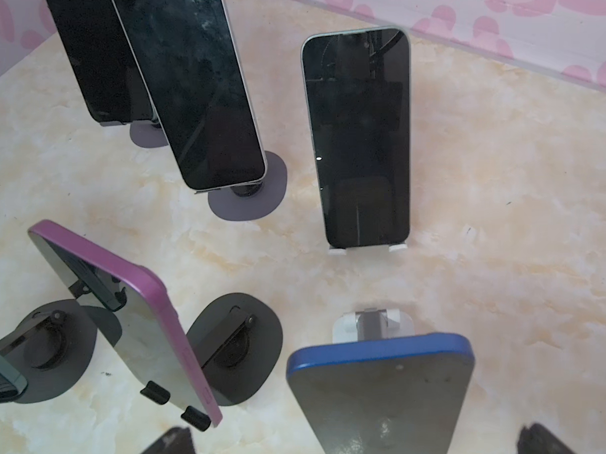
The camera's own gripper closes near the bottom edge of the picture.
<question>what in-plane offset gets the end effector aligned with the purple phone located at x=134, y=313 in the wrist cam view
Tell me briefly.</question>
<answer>Shift it 9.6 centimetres left and 0.1 centimetres up.</answer>
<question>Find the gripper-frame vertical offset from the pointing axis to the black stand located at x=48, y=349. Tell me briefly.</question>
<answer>Move the gripper 10.8 centimetres down.</answer>
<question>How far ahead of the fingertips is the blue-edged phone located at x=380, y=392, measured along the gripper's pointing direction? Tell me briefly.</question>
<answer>That'd be 3.7 centimetres.</answer>
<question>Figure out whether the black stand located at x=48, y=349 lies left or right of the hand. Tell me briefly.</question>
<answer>left</answer>
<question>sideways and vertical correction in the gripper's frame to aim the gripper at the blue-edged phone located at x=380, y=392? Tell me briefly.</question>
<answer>You'd move 1.1 centimetres right and 2.1 centimetres down.</answer>
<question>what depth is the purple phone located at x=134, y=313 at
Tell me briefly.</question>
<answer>14.6 centimetres or so.</answer>
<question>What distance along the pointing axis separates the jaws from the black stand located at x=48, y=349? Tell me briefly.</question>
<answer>That'd be 15.9 centimetres.</answer>
